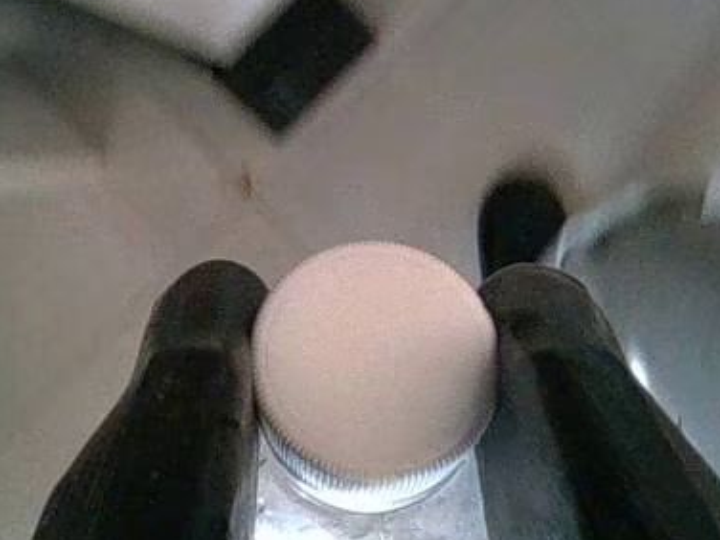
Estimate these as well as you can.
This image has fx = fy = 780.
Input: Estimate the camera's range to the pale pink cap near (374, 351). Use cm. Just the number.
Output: 8.5
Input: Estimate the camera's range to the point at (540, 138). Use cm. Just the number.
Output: 61.5
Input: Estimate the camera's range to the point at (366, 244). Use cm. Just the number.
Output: 9.2
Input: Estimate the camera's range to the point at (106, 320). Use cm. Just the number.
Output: 66.5
